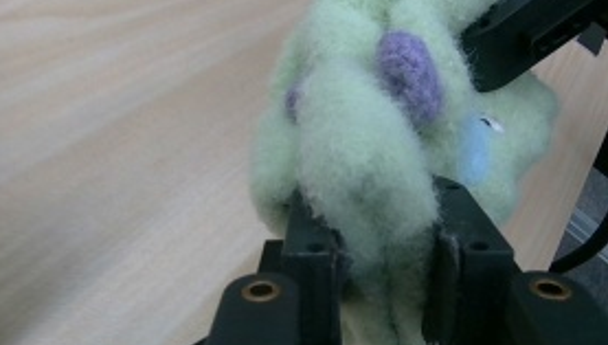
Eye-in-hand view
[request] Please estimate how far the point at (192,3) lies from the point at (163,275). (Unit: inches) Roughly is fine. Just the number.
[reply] 6
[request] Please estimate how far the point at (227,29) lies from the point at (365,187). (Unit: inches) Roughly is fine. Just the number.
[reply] 8
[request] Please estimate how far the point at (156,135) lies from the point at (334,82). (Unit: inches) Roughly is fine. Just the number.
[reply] 5
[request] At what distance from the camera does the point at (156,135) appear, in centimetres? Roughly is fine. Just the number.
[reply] 20
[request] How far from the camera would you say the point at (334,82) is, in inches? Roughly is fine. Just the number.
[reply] 3
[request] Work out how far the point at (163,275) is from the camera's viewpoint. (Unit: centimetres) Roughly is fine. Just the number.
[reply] 17
